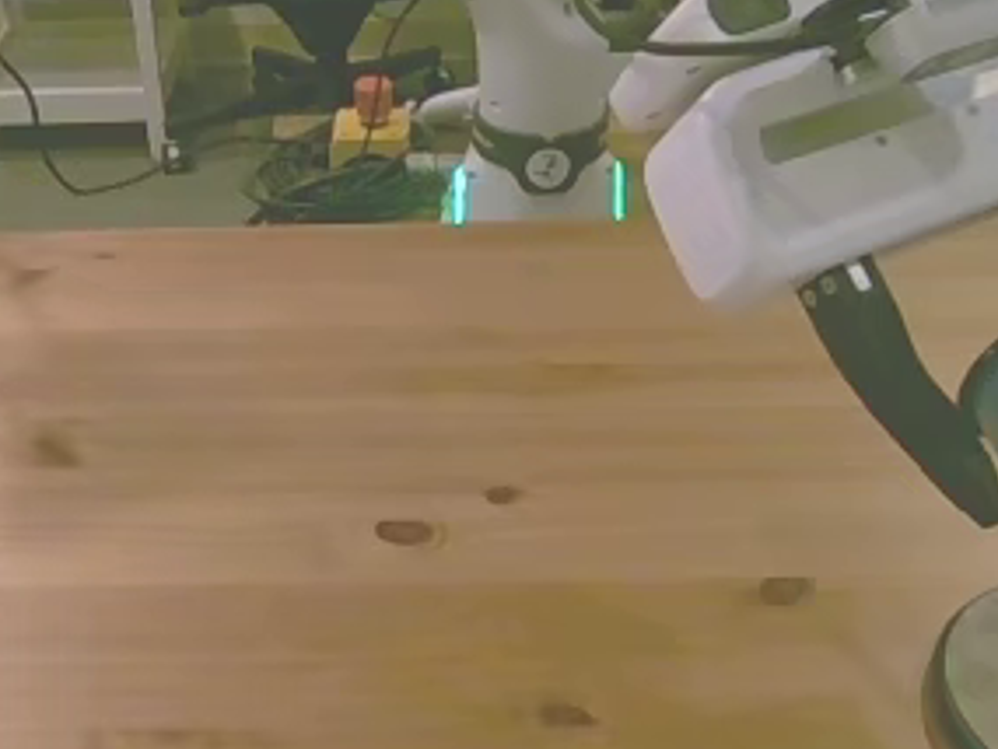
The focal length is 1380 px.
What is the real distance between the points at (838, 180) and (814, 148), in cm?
1.4
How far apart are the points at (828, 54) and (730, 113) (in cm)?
5.5
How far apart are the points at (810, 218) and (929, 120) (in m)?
0.071
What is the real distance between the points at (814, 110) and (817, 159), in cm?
2.2
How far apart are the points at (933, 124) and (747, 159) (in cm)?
8.0
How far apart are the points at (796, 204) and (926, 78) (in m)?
0.087
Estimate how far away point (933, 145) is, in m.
0.494
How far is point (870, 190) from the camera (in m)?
0.480
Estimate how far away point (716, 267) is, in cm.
46.8
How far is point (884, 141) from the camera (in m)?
0.489
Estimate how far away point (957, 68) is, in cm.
51.3
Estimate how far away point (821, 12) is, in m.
0.482
